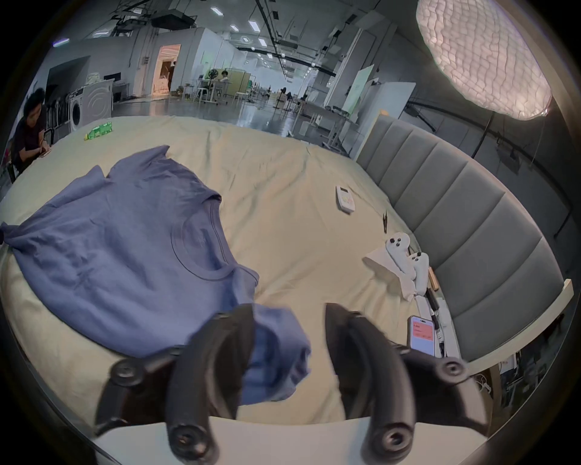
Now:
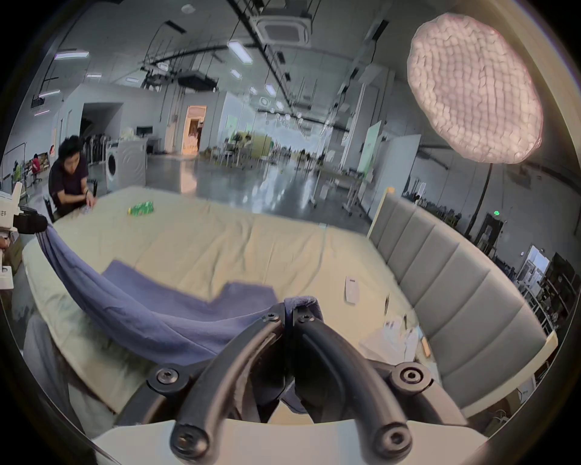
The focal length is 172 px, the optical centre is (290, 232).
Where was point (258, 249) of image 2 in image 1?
[228, 148]
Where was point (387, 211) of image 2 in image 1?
[379, 132]
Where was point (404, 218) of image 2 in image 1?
[400, 138]
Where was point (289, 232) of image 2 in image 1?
[267, 140]
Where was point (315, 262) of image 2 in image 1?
[298, 166]
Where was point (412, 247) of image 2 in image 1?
[409, 167]
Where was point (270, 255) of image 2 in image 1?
[243, 154]
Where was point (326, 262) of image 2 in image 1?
[311, 168]
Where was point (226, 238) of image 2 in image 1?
[189, 139]
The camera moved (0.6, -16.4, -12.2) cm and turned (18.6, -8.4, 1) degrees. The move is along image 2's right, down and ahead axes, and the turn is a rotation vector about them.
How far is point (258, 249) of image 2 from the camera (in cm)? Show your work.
Same point in image 1: (228, 148)
Lens distortion: too large to triangulate
Depth by eye ≈ 70.1 cm
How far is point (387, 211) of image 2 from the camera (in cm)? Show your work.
Same point in image 1: (379, 132)
Lens distortion: too large to triangulate
Depth by eye ≈ 97.5 cm
